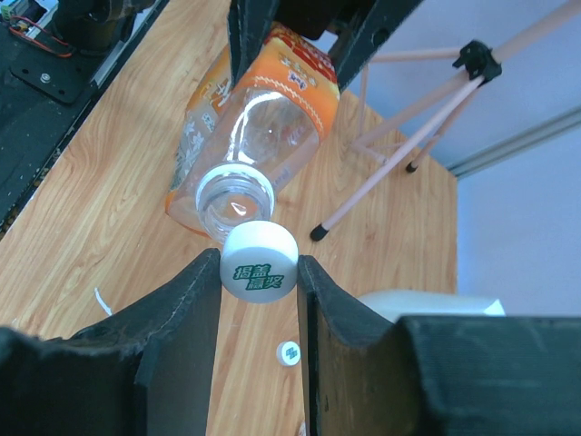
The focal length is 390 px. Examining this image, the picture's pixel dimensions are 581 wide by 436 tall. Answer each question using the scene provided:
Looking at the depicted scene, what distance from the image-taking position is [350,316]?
0.087 meters

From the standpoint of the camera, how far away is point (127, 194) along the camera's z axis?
0.445 m

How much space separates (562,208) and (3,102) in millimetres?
860

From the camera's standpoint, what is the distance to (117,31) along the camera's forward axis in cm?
46.2

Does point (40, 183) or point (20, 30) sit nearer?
point (40, 183)

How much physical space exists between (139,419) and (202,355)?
0.154 ft

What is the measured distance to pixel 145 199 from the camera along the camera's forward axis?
457 mm

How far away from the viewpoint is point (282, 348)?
1.619 ft

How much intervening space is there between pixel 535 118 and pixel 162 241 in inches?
30.41

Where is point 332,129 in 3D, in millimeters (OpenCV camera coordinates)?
(76, -161, 710)

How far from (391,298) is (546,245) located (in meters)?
0.353

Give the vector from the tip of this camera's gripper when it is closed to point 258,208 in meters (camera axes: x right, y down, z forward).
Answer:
(-0.001, -0.021, 0.003)

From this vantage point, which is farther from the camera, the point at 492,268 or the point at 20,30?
the point at 492,268

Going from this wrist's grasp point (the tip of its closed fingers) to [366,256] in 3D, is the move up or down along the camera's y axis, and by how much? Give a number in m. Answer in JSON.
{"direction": "down", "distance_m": 0.047}

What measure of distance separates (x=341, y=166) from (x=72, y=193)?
17.12 inches

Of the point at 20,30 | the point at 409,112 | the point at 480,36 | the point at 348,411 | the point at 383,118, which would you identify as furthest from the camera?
the point at 383,118

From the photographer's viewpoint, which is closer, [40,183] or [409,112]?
[40,183]

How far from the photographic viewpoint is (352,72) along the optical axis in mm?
209

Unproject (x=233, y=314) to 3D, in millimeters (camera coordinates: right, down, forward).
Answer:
(-70, 119, 478)

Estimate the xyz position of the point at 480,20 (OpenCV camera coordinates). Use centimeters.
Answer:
(31.7, -32.9, 65.5)

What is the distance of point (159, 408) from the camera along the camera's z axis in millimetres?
70

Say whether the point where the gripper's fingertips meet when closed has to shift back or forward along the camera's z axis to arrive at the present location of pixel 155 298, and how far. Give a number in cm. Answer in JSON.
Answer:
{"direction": "back", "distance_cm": 5.2}

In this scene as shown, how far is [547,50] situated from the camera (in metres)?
0.690

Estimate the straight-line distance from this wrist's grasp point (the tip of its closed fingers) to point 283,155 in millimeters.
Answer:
50

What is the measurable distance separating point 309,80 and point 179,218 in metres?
0.092

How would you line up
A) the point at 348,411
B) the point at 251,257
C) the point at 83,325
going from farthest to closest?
the point at 83,325, the point at 251,257, the point at 348,411

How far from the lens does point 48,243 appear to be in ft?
1.249
